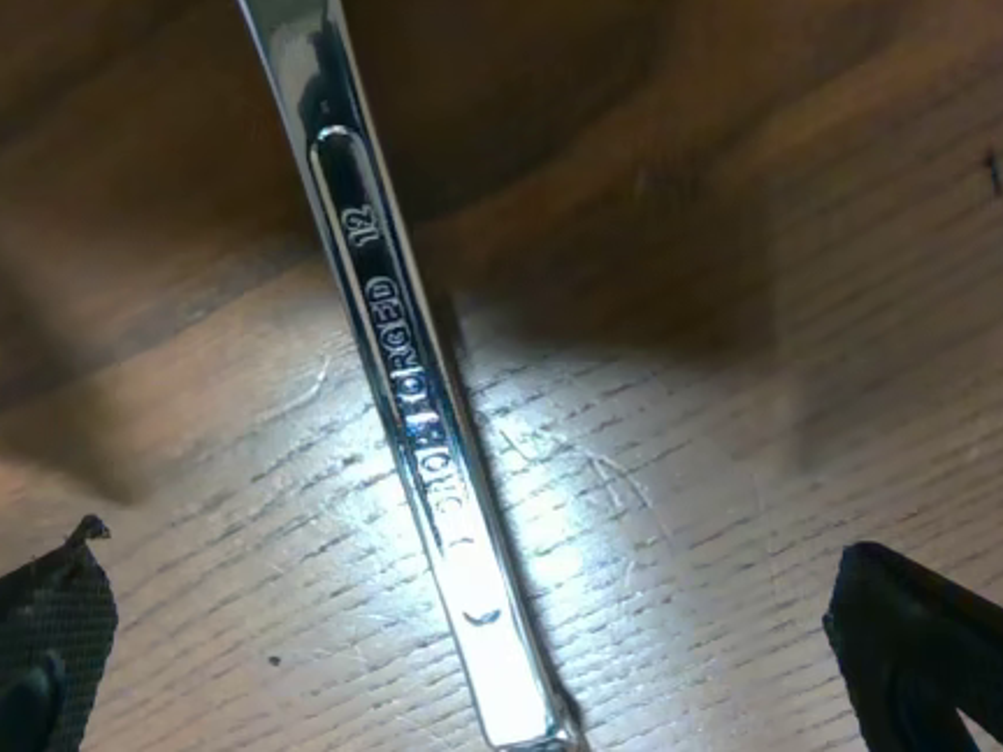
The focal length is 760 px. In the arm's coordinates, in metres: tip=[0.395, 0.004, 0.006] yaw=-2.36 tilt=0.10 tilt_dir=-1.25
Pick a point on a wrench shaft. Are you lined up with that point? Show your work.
Wrench shaft: pixel (398, 381)
Going straight down, the gripper lands at: (459, 542)
Error right in the image ≈ -0.009 m
Error up in the image ≈ 0.025 m
Image right, in the arm's axes = (cos(yaw), sin(yaw)) = (cos(-2.36), sin(-2.36)) = (-0.710, -0.704)
Image up, in the arm's axes = (-sin(yaw), cos(yaw)) = (0.704, -0.710)
Move = error right × image right + error up × image up = -0.009 × (-0.710, -0.704) + 0.025 × (0.704, -0.710) = (0.024, -0.011) m
New position = tip + move = (0.395, 0.004) + (0.024, -0.011) = (0.419, -0.007) m
Distance to move = √(0.024² + (-0.011)²) = 0.026 m
Lined up (within 0.02 m)? 0.026 ≥ 0.02, so no
